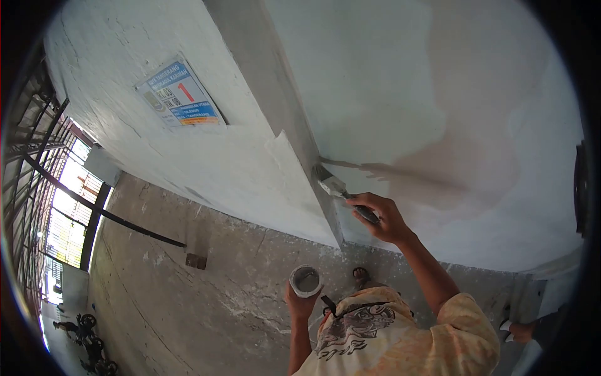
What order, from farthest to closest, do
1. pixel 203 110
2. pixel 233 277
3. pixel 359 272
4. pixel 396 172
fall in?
pixel 233 277
pixel 359 272
pixel 396 172
pixel 203 110

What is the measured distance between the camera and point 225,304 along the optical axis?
5.286 feet

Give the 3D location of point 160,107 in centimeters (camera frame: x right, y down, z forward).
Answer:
(-31.6, -19.2, 33.9)

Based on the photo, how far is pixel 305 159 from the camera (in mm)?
454

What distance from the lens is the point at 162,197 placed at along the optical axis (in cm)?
257.9

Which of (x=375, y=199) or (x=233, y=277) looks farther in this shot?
(x=233, y=277)

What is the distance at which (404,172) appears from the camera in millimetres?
440

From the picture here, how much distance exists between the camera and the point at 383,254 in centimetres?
139.4

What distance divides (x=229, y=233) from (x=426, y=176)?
1923 millimetres

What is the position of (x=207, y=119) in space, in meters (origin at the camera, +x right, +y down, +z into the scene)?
(-0.176, -0.138, 0.336)

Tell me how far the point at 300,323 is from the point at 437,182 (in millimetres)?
568

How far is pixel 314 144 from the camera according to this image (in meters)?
0.481

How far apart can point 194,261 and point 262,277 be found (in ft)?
2.451

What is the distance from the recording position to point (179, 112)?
1.126 ft

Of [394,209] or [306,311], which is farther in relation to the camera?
[306,311]

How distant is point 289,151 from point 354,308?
48.2 centimetres

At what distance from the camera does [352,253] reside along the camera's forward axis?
4.857 ft

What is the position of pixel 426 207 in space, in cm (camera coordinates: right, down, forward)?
(42.8, 6.0, 52.0)

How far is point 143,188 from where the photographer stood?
9.575ft

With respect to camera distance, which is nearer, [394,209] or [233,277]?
[394,209]

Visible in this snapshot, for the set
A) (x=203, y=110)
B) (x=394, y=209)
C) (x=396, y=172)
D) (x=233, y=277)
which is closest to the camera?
(x=203, y=110)

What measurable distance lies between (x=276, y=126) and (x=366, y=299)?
21.38 inches

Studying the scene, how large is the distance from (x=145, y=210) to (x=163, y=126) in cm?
327.1
